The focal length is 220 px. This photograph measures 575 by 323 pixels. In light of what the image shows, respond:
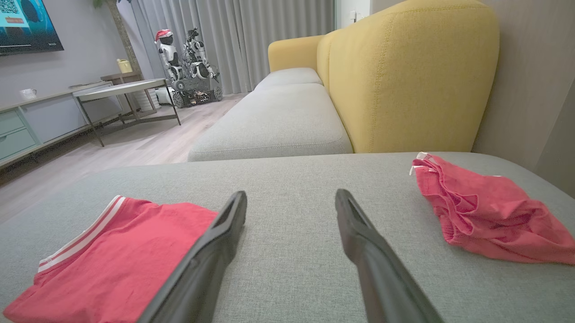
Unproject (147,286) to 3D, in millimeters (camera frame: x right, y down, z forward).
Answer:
(-148, 113, 229)

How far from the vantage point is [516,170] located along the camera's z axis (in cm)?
41.8

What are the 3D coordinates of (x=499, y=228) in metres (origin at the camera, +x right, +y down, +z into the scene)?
(0.236, 0.054, 0.238)

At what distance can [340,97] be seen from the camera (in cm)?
98.7

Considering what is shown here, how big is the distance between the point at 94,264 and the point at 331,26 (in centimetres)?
394.0

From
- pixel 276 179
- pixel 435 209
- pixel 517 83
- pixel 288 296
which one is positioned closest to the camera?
pixel 288 296

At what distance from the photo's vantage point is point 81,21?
2.373 metres

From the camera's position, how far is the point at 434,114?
55.5cm

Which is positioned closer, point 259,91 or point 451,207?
point 451,207

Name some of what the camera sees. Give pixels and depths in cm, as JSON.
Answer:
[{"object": "side table", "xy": [121, 87], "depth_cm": 198.0}]

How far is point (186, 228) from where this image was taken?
283 millimetres

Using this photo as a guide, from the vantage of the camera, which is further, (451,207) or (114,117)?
(114,117)

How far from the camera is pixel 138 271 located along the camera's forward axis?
0.800 feet

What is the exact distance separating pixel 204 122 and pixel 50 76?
61.33 inches

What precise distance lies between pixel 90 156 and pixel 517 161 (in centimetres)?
255.8

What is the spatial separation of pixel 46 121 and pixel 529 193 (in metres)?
2.946

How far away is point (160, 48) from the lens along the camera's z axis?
10.482ft

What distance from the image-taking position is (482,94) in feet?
1.730
